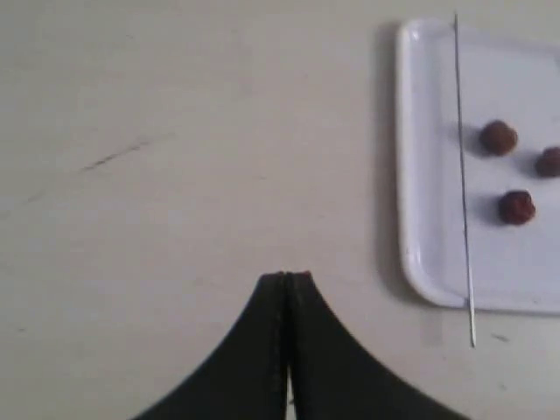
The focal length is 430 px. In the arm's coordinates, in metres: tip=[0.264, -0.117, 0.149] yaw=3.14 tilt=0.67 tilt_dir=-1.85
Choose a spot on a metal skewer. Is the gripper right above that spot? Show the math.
Metal skewer: pixel (458, 61)
Going straight down, the gripper lands at: (225, 310)
Gap right in the picture ≈ 0.203 m
Gap up in the picture ≈ 0.217 m
Picture right, in the arm's axes = (cos(yaw), sin(yaw)) = (cos(3.14), sin(3.14)) = (-1.000, 0.002)
Picture up, in the arm's axes = (-sin(yaw), cos(yaw)) = (-0.002, -1.000)
Move = gap right × picture right + gap up × picture up = 0.203 × (-1.000, 0.002) + 0.217 × (-0.002, -1.000) = (-0.203, -0.217) m
Goal = tip + move = (0.264, -0.117) + (-0.203, -0.217) = (0.061, -0.334) m
Length of the move = √((-0.203)² + (-0.217)²) = 0.297 m
Lined up (within 0.02 m)? 0.297 ≥ 0.02, so no
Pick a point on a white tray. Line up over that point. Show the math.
White tray: pixel (510, 78)
Going straight down, the gripper lands at: (225, 310)
Gap right in the picture ≈ 0.252 m
Gap up in the picture ≈ 0.204 m
Picture right, in the arm's axes = (cos(yaw), sin(yaw)) = (cos(3.14), sin(3.14)) = (-1.000, 0.002)
Picture up, in the arm's axes = (-sin(yaw), cos(yaw)) = (-0.002, -1.000)
Move = gap right × picture right + gap up × picture up = 0.252 × (-1.000, 0.002) + 0.204 × (-0.002, -1.000) = (-0.252, -0.203) m
Goal = tip + move = (0.264, -0.117) + (-0.252, -0.203) = (0.012, -0.320) m
Length of the move = √((-0.252)² + (-0.203)²) = 0.324 m
Already lined up (within 0.02 m)? 0.324 ≥ 0.02, so no
